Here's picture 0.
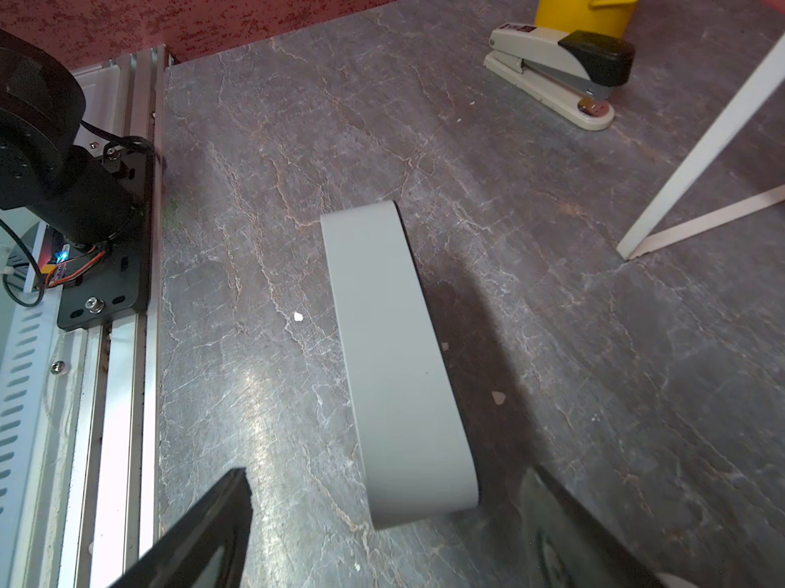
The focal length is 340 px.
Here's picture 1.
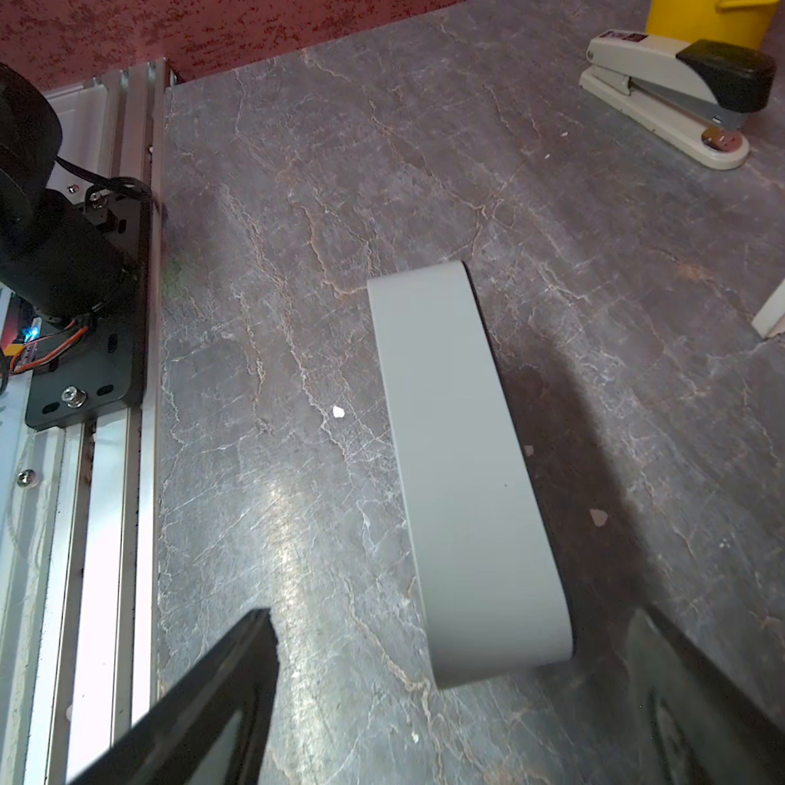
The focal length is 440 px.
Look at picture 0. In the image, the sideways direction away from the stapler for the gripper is left.
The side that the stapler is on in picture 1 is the right.
